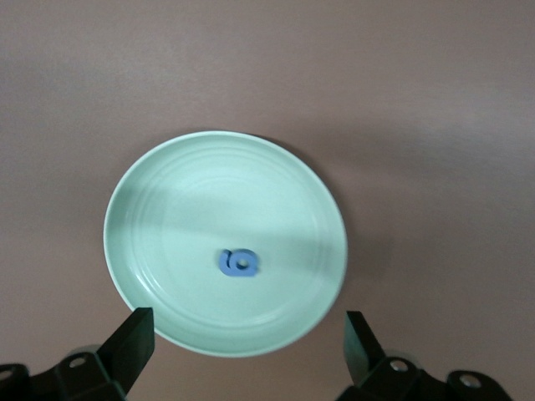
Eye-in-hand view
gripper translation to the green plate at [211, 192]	left 4.0 centimetres, up 6.2 centimetres, forward 11.7 centimetres
